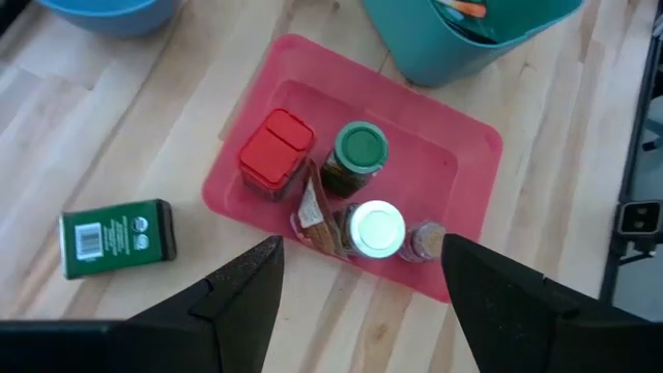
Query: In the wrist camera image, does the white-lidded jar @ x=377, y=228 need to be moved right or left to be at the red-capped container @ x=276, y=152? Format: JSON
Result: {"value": "left"}
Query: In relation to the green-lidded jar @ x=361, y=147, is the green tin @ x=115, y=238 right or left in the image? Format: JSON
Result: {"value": "left"}
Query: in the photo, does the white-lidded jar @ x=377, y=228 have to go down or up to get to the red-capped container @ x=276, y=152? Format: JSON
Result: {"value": "up"}
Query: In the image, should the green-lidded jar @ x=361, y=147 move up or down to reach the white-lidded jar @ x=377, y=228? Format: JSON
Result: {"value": "down"}
